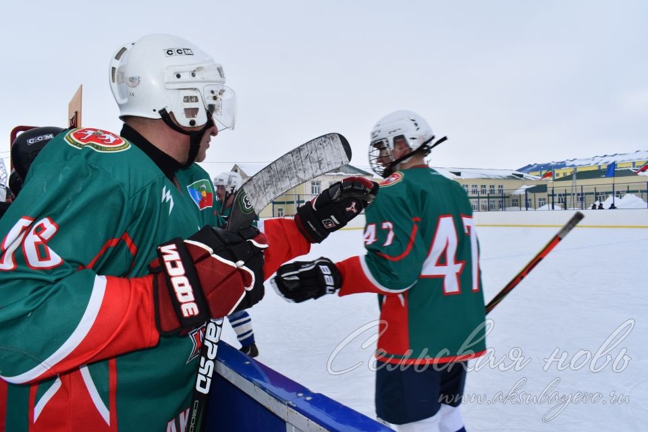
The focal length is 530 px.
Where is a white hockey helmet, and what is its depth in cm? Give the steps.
Position in the image: (170, 82)
Edge pixels: (111, 61), (235, 104)
Size in pixels = √((235 − 111)² + (104 − 61)²) = 131 px
Physical size ≈ 32.9 cm
Distance = focal length × physical size / size in pixels = 530 × 32.9 / 131 = 133.1 cm
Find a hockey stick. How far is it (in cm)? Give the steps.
Position in the image: (534, 261)
Edge pixels: (486, 312), (582, 214)
Size in pixels = √((582 − 486)² + (312 − 214)²) = 137 px
Physical size ≈ 60.7 cm
Distance = focal length × physical size / size in pixels = 530 × 60.7 / 137 = 234.8 cm
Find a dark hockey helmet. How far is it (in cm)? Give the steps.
Position in the image: (30, 147)
Edge pixels: (13, 168), (48, 126)
Size in pixels = √((48 − 13)² + (168 − 126)²) = 55 px
Physical size ≈ 17.4 cm
Distance = focal length × physical size / size in pixels = 530 × 17.4 / 55 = 167.7 cm
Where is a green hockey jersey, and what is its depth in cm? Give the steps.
Position in the image: (421, 270)
Edge pixels: (409, 169), (433, 362)
Size in pixels = √((433 − 409)² + (362 − 169)²) = 194 px
Physical size ≈ 67.8 cm
Distance = focal length × physical size / size in pixels = 530 × 67.8 / 194 = 185.2 cm
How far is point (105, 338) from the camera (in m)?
0.958
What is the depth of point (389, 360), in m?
1.835
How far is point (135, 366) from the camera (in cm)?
114.3
